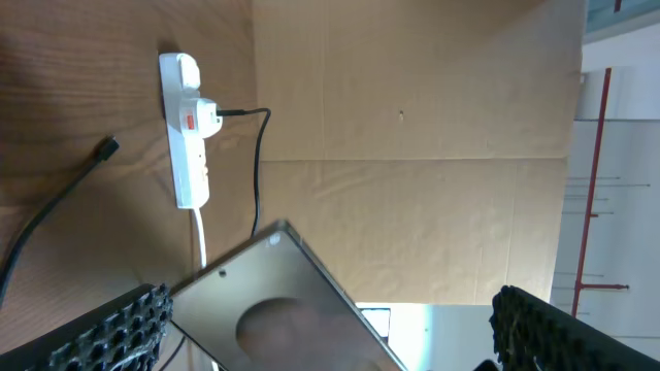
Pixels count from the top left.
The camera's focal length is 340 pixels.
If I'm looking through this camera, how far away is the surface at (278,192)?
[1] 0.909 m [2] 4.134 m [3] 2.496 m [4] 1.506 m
[1]
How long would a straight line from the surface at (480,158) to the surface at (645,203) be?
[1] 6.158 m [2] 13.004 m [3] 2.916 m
[3]
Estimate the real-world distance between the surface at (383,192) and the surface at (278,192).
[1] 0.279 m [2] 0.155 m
[1]
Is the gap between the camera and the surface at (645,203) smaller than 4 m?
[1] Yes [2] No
[1]
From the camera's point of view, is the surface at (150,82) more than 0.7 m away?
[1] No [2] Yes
[1]
